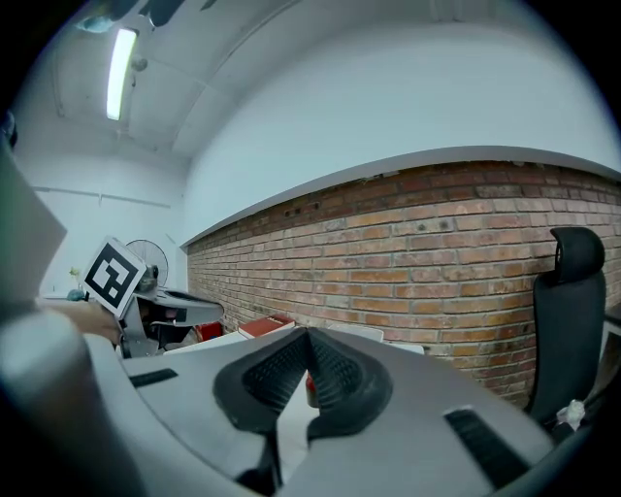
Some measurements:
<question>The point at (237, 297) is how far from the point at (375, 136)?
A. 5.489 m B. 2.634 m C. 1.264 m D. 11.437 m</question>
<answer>C. 1.264 m</answer>
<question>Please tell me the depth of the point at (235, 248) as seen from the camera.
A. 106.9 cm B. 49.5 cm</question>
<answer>A. 106.9 cm</answer>
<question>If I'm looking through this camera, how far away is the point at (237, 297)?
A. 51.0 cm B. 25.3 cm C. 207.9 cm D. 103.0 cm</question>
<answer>D. 103.0 cm</answer>
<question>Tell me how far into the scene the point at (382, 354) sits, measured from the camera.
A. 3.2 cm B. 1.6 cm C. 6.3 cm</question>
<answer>C. 6.3 cm</answer>
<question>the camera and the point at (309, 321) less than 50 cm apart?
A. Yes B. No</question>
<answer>B. No</answer>
